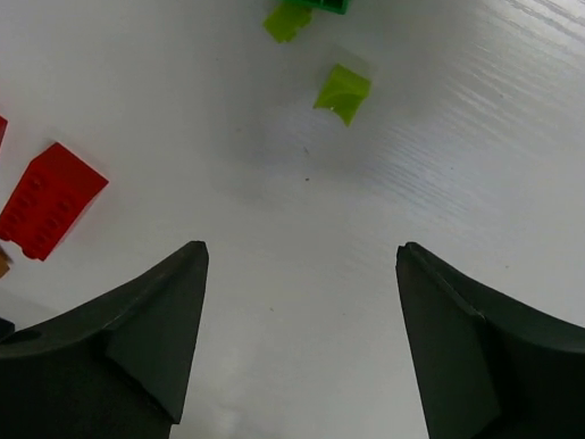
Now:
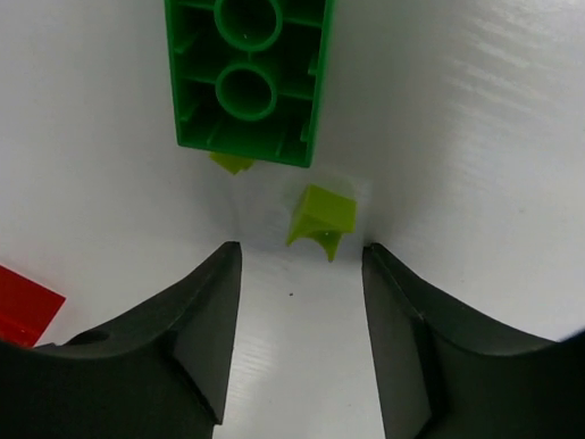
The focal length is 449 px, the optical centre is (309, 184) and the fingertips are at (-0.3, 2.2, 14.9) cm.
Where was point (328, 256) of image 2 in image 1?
[345, 122]
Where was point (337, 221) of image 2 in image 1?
[357, 88]
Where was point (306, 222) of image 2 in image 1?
[331, 87]
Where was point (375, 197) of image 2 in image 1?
[389, 75]
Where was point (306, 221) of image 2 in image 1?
[331, 86]
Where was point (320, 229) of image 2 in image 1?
[342, 92]
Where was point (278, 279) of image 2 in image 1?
[297, 160]
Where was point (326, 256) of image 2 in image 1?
[343, 122]
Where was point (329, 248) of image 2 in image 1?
[347, 115]
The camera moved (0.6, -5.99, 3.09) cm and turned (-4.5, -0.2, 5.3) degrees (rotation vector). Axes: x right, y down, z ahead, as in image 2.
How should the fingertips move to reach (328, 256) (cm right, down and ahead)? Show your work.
Match in image 1: (345, 122)
Lens distortion: small
Corrected for the turn = (345, 122) rotated by (4.5, 0.2, -5.3) degrees = (339, 82)
Disparity in y = 82 - 256 = -174 px
Pixels from centre = 82 - 184 = -102 px
Depth = (focal length × move down - pixels from centre × move ahead) / disparity = (449 × (-5.99) - (-102) × 3.09) / (-174) = (-2689.51 - (-315.18)) / (-174) = -2374.33 / (-174) = 13.6 cm
Right of the camera = (x - centre x) × depth / focal length = (328 - 309) × 13.6 / 449 = 0.6 cm
Down from the camera = (y - centre y) × depth / focal length = (256 - 184) × 13.6 / 449 = 2.2 cm
From the fingertips = (right, down, depth) - fingertips = (0.6, 2.2, 13.6) - (-0.3, 2.2, 14.9) = (0.9, 0.0, -1.3) cm
Would closing now pinch that exact spot? yes
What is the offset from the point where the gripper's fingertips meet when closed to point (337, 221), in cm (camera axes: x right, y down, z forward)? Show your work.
Match in image 1: (357, 88)
Lens distortion: small
Corrected for the turn = (357, 88) rotated by (4.5, 0.2, -5.3) degrees = (349, 46)
Disparity in y = 46 - 221 = -175 px
Pixels from centre = 46 - 184 = -138 px
Depth = (focal length × move down - pixels from centre × move ahead) / disparity = (449 × (-5.99) - (-138) × 3.09) / (-175) = (-2689.51 - (-426.42)) / (-175) = -2263.09 / (-175) = 12.9 cm
Right of the camera = (x - centre x) × depth / focal length = (337 - 309) × 12.9 / 449 = 0.8 cm
Down from the camera = (y - centre y) × depth / focal length = (221 - 184) × 12.9 / 449 = 1.1 cm
From the fingertips = (right, down, depth) - fingertips = (0.8, 1.1, 12.9) - (-0.3, 2.2, 14.9) = (1.1, -1.1, -2.0) cm
Would closing now pinch that exact spot? no
